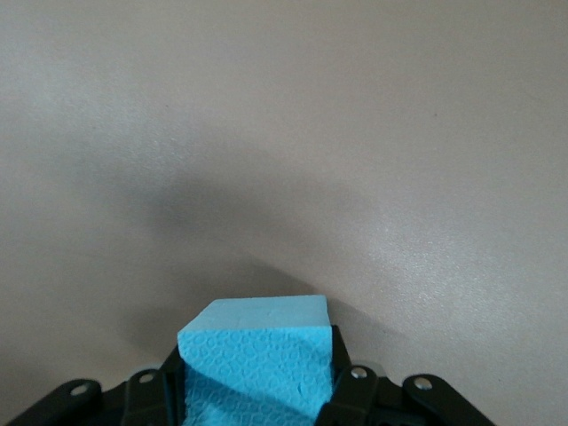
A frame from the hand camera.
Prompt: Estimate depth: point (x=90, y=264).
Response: Close to 0.205 meters.

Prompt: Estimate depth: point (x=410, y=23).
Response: Close to 0.196 meters.

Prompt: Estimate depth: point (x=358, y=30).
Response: Close to 0.198 meters.

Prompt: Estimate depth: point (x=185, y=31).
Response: Close to 0.207 meters.

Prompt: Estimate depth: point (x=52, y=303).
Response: Close to 0.206 meters.

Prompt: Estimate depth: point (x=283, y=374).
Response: Close to 0.120 meters.

